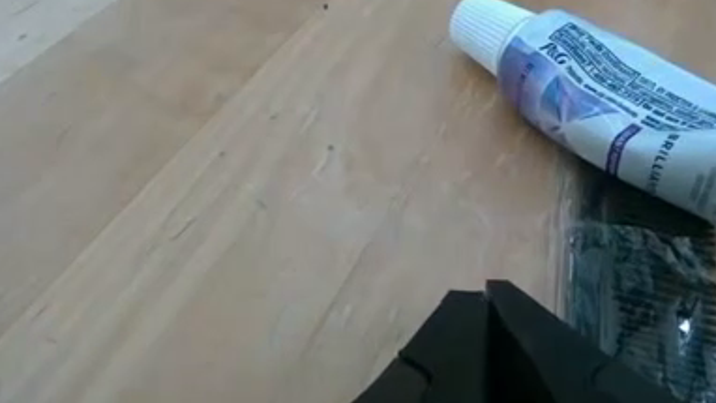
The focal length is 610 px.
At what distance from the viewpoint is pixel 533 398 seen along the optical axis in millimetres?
71

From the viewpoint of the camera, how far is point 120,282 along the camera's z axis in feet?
0.367

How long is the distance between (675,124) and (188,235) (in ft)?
0.310

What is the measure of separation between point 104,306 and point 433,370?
6.5 cm

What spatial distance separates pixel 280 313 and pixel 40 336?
0.039 meters

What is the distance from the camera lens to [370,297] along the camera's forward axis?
110 mm

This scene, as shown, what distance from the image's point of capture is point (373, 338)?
0.105m

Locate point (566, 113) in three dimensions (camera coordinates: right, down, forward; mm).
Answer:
(42, -18, 119)

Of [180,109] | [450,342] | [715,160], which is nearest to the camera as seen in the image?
[450,342]

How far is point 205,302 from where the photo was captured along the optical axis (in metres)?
0.110

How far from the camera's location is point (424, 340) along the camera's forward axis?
0.266 ft

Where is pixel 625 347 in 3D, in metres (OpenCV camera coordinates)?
(0.047, 0.026, 0.103)

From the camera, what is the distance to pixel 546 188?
0.125m

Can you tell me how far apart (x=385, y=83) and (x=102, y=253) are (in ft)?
0.232

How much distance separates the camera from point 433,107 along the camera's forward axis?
13.9cm

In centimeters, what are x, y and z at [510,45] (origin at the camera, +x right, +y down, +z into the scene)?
(3.3, -3.3, 12.7)

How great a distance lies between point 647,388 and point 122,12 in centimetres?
14.8

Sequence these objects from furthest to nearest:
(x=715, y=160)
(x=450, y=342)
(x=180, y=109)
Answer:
(x=180, y=109)
(x=715, y=160)
(x=450, y=342)

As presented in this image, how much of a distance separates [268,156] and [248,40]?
0.128 ft

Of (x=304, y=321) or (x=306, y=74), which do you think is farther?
(x=306, y=74)

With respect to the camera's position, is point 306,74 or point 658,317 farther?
point 306,74

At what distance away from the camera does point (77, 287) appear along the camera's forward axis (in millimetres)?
111

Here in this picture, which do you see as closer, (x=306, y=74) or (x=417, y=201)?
(x=417, y=201)
